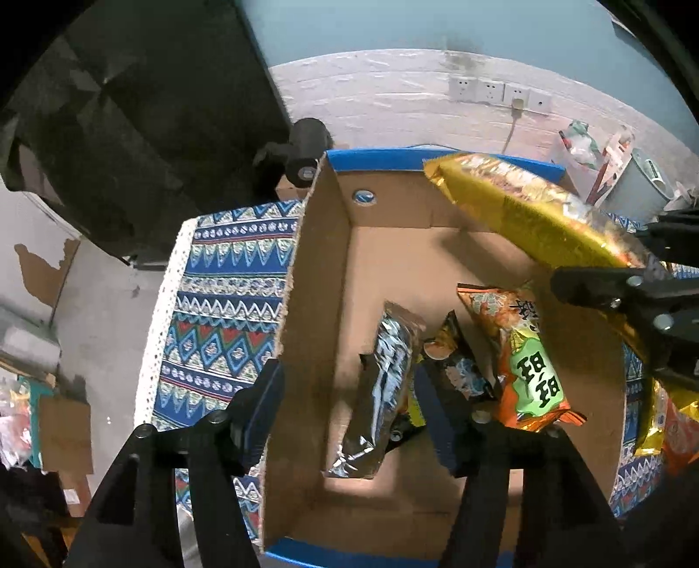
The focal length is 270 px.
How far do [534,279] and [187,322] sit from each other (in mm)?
415

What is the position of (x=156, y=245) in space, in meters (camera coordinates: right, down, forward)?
(-0.477, -0.121, 0.539)

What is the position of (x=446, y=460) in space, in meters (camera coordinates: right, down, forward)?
(0.029, 0.049, 0.065)

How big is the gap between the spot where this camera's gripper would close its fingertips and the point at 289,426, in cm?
6.3

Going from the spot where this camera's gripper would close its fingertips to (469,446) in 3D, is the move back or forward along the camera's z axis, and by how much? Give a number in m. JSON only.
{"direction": "back", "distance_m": 0.067}

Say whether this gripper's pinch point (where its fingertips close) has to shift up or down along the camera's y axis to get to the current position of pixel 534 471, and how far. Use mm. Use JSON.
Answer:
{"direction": "down", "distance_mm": 18}

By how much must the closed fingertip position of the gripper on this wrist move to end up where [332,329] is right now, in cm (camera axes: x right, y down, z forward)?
(-1.3, -0.4, 10.9)

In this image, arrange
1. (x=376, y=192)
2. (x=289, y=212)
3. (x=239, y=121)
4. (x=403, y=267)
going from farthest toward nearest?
(x=239, y=121)
(x=289, y=212)
(x=403, y=267)
(x=376, y=192)

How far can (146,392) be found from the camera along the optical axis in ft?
0.864

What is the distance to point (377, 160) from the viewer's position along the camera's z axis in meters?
0.207

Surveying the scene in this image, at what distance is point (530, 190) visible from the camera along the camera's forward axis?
9.8 cm

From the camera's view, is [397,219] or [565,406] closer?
[565,406]

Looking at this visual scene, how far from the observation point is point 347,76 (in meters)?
0.569

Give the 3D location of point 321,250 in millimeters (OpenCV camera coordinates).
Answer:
(-21, -35, 210)

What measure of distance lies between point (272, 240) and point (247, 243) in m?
0.038

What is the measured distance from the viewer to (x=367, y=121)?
71.4 cm

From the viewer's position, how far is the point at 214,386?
26.6 centimetres

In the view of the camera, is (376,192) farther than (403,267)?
No

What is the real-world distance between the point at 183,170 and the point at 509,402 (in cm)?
56.2

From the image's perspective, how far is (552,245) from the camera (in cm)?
9.5

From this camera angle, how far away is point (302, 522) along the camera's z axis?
0.150 m

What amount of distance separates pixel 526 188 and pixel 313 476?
25.0 cm

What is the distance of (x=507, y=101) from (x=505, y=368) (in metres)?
0.801

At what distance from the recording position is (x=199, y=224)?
352mm

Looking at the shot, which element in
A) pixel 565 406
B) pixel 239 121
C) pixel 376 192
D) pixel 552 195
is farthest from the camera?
pixel 239 121

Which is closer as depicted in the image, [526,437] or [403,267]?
[526,437]

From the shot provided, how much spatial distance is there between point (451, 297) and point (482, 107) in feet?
2.345
